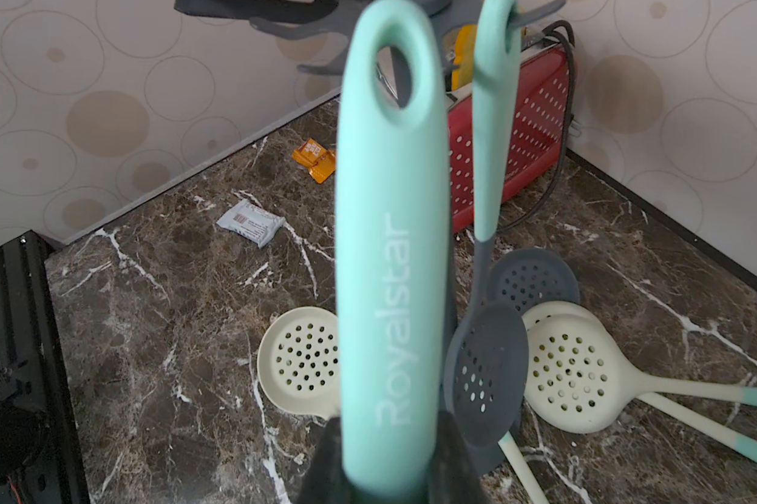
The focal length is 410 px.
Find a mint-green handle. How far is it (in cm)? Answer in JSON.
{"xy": [393, 144], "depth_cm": 6.9}
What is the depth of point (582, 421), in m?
0.38
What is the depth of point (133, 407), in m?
0.46
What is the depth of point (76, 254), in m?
0.59
